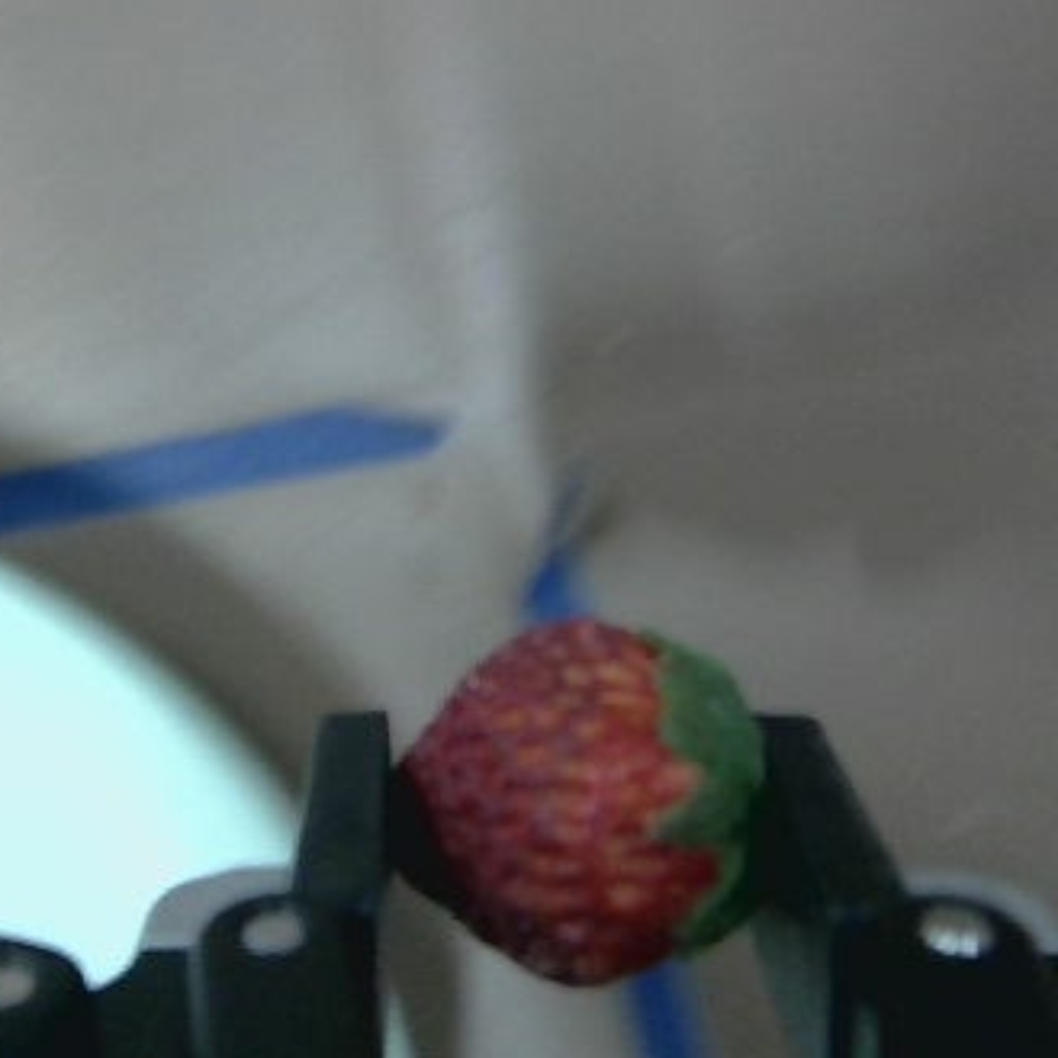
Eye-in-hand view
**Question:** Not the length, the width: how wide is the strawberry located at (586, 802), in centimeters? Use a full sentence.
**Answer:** A gripper closing on the strawberry located at (586, 802) needs an opening of about 3.3 cm.

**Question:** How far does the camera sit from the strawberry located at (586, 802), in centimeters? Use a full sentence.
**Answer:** The depth of the strawberry located at (586, 802) is 13.2 cm.

